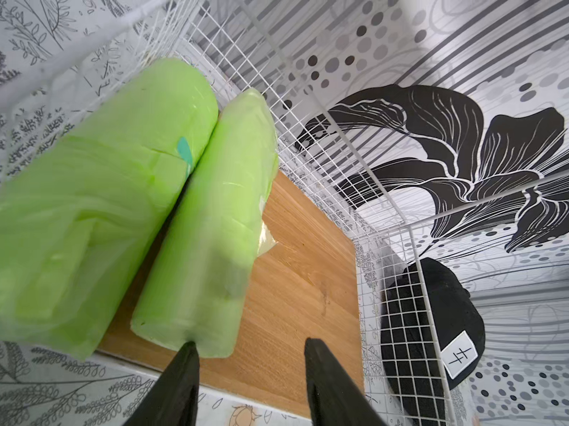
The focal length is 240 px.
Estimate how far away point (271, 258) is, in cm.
20.5
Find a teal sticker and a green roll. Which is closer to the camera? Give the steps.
Teal sticker: pixel (182, 145), depth ≈ 11.9 cm
Green roll: pixel (26, 276), depth ≈ 6.0 cm
Compare the depths: 6.0 < 11.9
Closer to the camera: green roll
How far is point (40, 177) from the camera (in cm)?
7.3
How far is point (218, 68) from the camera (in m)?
0.27
